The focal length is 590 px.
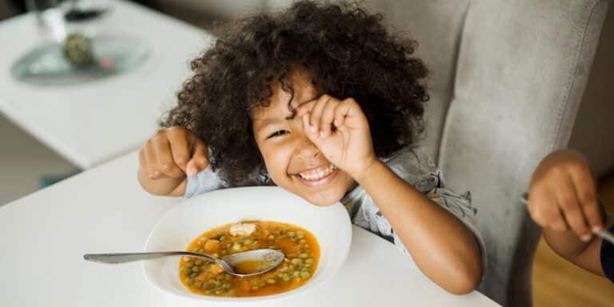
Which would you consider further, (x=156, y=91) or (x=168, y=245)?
(x=156, y=91)

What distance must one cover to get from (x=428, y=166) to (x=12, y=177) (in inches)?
51.5

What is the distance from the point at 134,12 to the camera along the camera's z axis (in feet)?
6.67

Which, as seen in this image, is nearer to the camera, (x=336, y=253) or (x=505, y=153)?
(x=336, y=253)

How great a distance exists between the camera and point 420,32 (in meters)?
1.16

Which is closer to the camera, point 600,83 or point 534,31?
point 534,31

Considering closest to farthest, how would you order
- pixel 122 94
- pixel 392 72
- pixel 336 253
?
pixel 336 253 < pixel 392 72 < pixel 122 94

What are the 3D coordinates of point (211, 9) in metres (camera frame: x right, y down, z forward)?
(-0.38, -0.57, 2.30)

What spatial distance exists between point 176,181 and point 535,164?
0.63 m

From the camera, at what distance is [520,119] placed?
1.00m

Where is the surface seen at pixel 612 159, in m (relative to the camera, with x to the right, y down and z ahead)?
(1.11, 0.02, 2.14)

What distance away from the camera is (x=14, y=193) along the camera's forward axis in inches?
66.7

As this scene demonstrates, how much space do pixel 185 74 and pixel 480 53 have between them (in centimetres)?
83

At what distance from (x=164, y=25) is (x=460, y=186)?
115 centimetres

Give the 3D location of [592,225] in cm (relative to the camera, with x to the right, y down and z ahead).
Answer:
(28, 7, 58)

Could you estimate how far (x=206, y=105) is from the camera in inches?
41.7

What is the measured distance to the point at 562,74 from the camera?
0.92 meters

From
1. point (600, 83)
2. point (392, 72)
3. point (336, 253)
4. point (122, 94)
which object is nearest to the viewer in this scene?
point (336, 253)

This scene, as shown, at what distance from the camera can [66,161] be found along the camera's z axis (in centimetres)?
181

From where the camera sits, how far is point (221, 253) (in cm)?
87

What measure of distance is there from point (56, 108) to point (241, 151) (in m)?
0.64

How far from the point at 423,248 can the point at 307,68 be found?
1.07 ft

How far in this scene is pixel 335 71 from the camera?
925 millimetres
